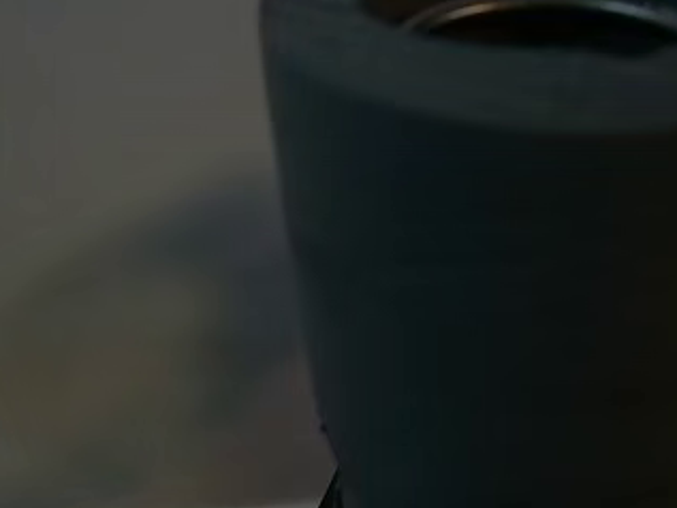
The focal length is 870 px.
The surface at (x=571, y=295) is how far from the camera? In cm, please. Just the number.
4.6
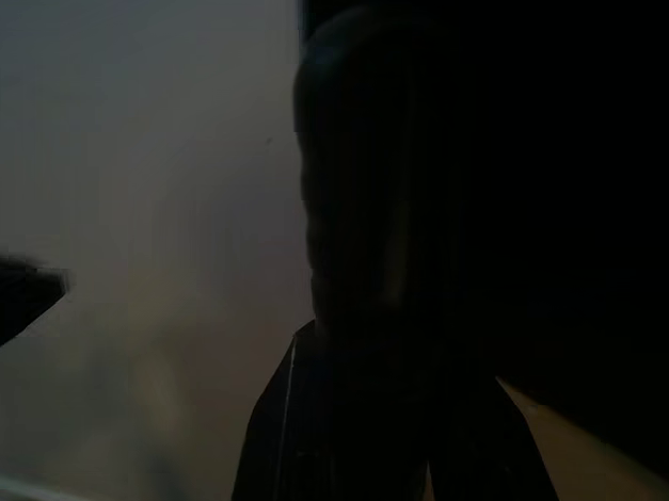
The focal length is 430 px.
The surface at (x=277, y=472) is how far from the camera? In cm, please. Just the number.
6.4
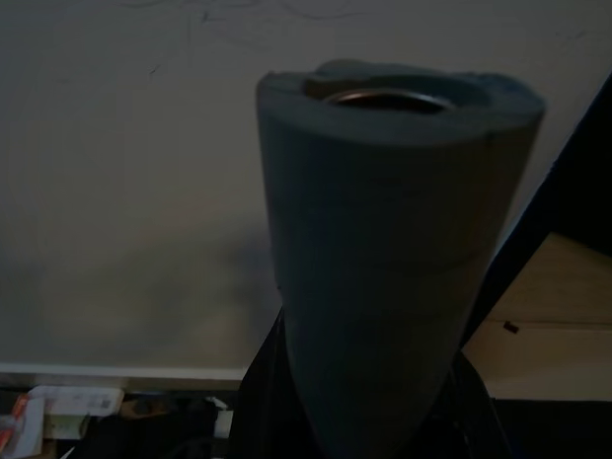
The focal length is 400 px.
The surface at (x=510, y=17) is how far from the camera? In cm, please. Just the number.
22.5
